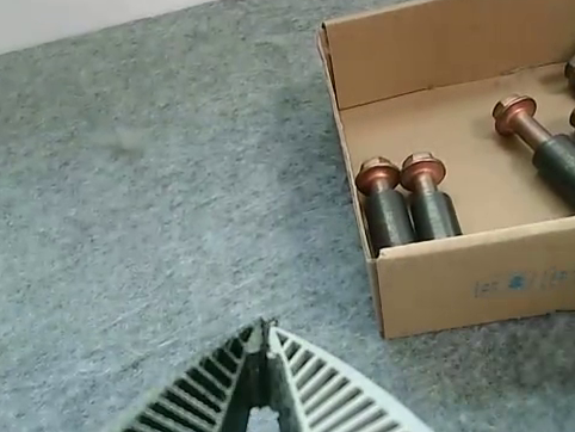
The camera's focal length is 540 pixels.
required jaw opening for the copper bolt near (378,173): 1.9 centimetres
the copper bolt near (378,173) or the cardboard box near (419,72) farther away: the cardboard box
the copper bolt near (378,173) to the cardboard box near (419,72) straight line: 7.8 centimetres
